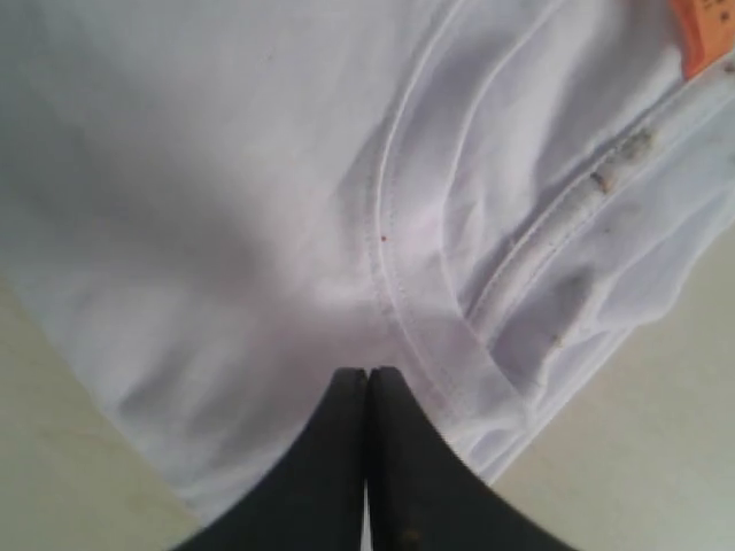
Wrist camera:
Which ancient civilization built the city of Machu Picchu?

the Inca

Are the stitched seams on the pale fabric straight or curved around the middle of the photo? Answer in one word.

Curved

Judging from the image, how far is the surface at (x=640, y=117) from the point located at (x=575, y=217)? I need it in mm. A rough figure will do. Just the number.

31

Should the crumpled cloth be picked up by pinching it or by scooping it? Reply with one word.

Pinching

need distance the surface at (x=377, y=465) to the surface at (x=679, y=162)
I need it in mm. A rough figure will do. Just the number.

120

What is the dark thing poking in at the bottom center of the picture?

the gripper's fingers

